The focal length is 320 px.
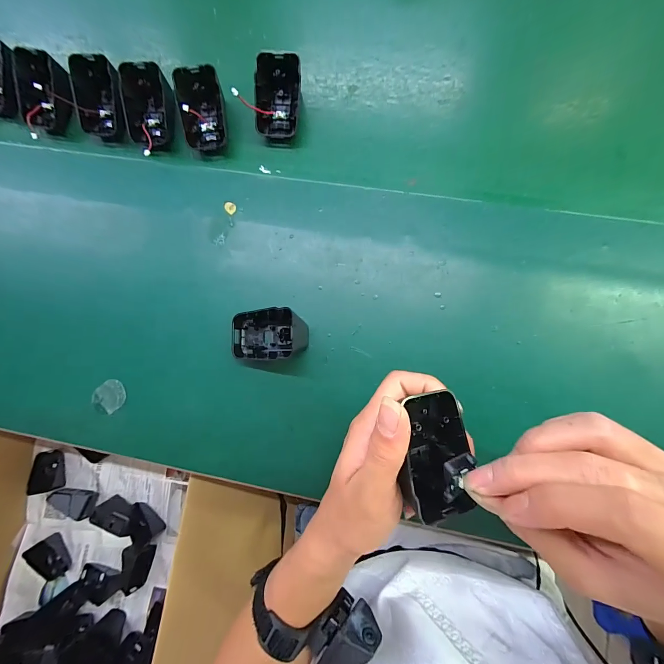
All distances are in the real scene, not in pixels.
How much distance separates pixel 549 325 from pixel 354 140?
0.846ft

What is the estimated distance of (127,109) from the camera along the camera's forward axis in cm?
32.0

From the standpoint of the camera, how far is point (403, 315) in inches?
11.80

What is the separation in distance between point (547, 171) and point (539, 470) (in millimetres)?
1256

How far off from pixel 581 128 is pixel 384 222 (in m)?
1.055

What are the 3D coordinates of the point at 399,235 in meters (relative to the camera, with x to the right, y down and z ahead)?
(0.064, -0.091, 0.304)

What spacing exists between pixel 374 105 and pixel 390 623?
1.618 feet

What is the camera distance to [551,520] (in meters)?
0.130

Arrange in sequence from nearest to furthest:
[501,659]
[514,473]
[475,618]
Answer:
[514,473] → [501,659] → [475,618]

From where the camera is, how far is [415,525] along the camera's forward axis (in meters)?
0.361

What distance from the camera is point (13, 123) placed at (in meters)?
0.355

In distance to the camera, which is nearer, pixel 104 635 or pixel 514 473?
pixel 514 473

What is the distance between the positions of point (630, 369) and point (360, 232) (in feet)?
0.881

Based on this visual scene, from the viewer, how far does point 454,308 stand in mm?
296

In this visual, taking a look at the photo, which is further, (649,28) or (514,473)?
(649,28)

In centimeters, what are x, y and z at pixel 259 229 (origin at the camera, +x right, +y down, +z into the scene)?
(-7.1, -10.0, 31.5)

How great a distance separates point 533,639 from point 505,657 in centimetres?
3.5

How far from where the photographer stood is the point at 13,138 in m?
0.357

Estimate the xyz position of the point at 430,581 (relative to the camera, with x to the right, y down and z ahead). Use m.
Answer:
(0.094, 0.239, 0.308)

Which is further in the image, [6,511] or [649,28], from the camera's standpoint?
[649,28]

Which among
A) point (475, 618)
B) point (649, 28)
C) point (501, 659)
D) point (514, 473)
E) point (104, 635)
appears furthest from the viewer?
point (649, 28)

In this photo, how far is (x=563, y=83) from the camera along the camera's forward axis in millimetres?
910

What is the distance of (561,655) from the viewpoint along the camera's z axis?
271 mm
